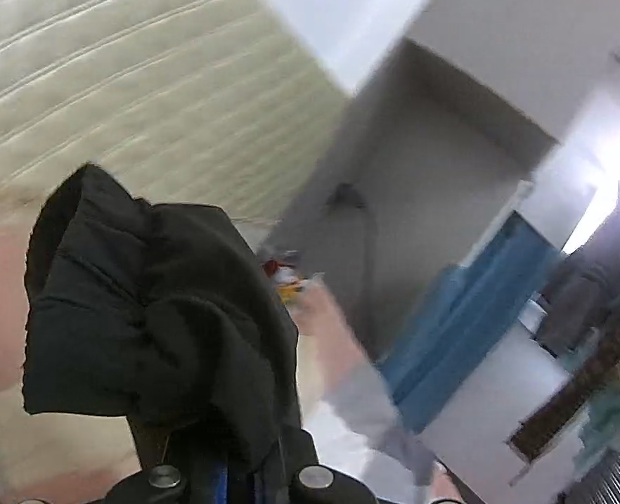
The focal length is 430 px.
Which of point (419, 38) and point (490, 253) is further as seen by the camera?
point (490, 253)

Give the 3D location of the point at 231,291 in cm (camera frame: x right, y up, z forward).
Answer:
(-1.9, -1.0, 10.5)

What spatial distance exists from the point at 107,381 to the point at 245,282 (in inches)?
1.62

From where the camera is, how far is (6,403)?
0.270m

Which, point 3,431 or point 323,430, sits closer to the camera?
point 3,431

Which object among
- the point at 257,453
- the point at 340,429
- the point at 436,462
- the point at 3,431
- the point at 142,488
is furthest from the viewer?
the point at 436,462

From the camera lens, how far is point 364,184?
135.5cm

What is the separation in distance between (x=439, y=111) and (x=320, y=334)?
2.919 feet

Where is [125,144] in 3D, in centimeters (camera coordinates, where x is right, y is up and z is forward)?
(-22.2, 13.6, 48.6)

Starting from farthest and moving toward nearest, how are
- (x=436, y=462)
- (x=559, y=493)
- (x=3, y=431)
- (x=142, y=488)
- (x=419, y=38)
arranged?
(x=559, y=493)
(x=419, y=38)
(x=436, y=462)
(x=3, y=431)
(x=142, y=488)

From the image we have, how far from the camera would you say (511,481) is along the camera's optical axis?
1962 mm

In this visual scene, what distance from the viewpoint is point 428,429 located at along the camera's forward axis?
6.963ft

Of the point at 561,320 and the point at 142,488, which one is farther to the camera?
the point at 561,320

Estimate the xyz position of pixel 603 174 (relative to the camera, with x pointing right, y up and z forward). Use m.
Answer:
(1.431, 0.385, 1.715)

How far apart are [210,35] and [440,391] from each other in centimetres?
194.6

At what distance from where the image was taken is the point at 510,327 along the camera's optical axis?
191.7cm

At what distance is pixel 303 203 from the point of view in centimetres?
117.9

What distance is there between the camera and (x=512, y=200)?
1.241 meters

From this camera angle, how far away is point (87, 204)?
9.9cm

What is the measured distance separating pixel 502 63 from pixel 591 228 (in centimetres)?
127.0

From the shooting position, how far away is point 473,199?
1252 millimetres

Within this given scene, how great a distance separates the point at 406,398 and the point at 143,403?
2131mm

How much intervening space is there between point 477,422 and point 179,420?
2316 mm
